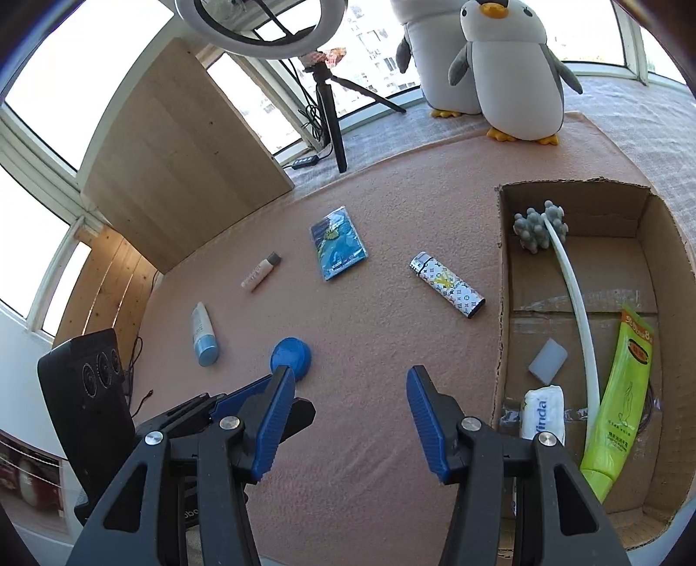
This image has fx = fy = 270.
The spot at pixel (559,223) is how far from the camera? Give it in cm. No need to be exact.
15 cm
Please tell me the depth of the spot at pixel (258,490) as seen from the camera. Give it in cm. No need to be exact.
23 cm
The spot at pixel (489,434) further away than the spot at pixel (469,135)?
no
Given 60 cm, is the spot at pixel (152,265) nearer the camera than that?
no
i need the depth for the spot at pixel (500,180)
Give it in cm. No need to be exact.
25 cm
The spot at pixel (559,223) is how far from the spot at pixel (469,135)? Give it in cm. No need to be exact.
24 cm
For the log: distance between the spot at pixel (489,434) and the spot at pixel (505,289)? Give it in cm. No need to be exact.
12 cm
